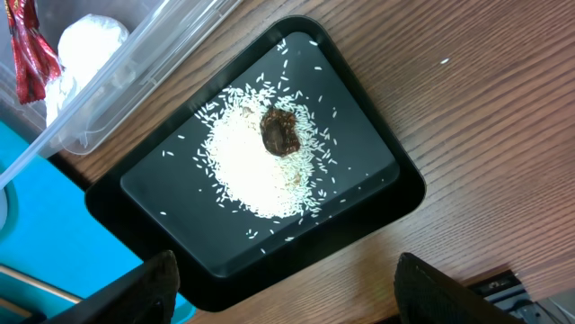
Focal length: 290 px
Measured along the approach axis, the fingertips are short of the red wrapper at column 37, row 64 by 16.9cm.
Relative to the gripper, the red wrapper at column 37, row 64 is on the left.
